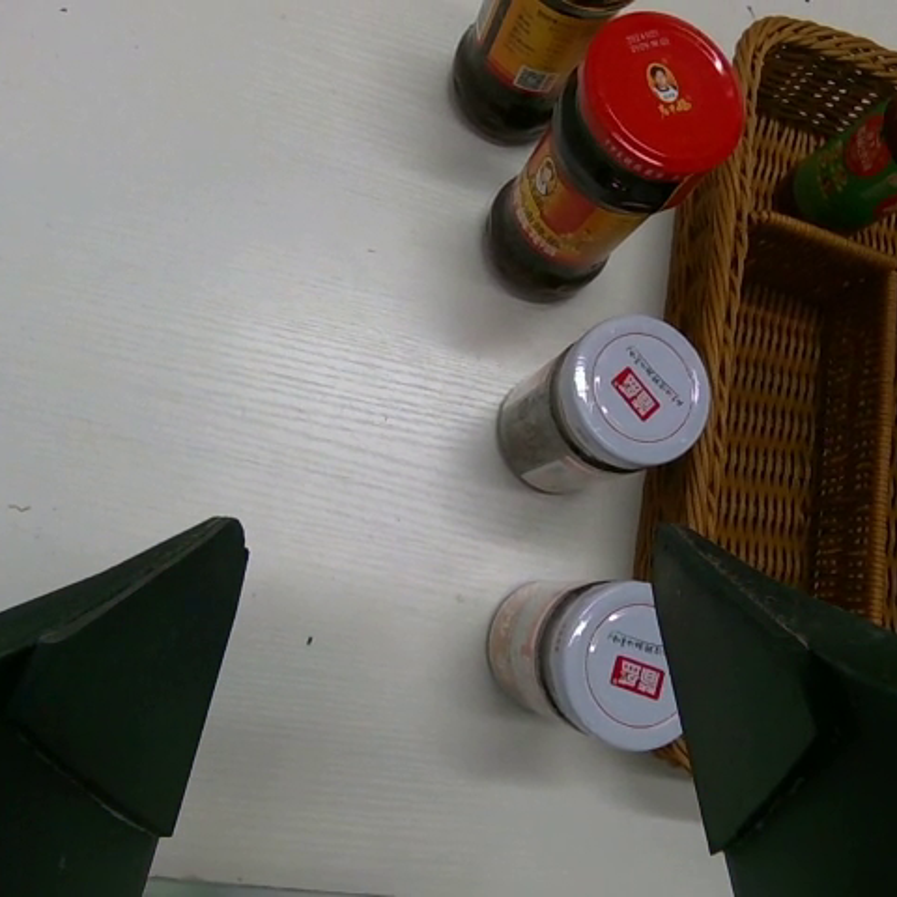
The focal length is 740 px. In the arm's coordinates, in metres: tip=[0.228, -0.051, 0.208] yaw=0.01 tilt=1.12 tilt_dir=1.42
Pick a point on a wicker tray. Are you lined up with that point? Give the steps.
Wicker tray: at (877, 475)
Where the gripper would land if lowered vertically: (328, 577)
Gap right in the image: about 0.255 m
Gap up in the image: about 0.049 m
Image right, in the arm's axes = (cos(yaw), sin(yaw)) = (cos(0.01), sin(0.01)) = (1.000, 0.010)
Image up, in the arm's axes = (-sin(yaw), cos(yaw)) = (-0.010, 1.000)
Move = gap right * image right + gap up * image up = 0.255 * (1.000, 0.010) + 0.049 * (-0.010, 1.000) = (0.255, 0.052) m
New position = tip + move = (0.228, -0.051) + (0.255, 0.052) = (0.483, 0.001) m
Length of the move = sqrt(0.255^2 + 0.052^2) = 0.260 m
Lined up (within 0.02 m)? 0.260 >= 0.02, so no
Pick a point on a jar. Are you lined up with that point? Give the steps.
Jar: at (619, 406)
Where the gripper would land if lowered vertically: (328, 577)
Gap right in the image: about 0.096 m
Gap up in the image: about 0.062 m
Image right, in the arm's axes = (cos(yaw), sin(yaw)) = (cos(0.01), sin(0.01)) = (1.000, 0.010)
Image up, in the arm's axes = (-sin(yaw), cos(yaw)) = (-0.010, 1.000)
Move = gap right * image right + gap up * image up = 0.096 * (1.000, 0.010) + 0.062 * (-0.010, 1.000) = (0.095, 0.063) m
New position = tip + move = (0.228, -0.051) + (0.095, 0.063) = (0.323, 0.012) m
Length of the move = sqrt(0.095^2 + 0.063^2) = 0.114 m
Lined up (within 0.02 m)? 0.114 >= 0.02, so no
